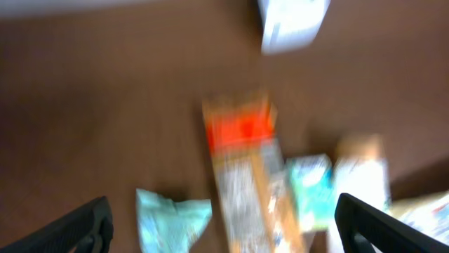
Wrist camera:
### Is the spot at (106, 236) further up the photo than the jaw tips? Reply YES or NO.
NO.

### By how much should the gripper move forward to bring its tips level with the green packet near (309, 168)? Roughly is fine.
Roughly 6in ahead of the tips.

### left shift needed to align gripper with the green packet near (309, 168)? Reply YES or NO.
NO

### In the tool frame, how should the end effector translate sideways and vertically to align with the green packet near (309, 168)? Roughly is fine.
The gripper should go 4in right and 4in down.

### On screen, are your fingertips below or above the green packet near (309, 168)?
The fingertips appear below the green packet near (309, 168) in the photo.

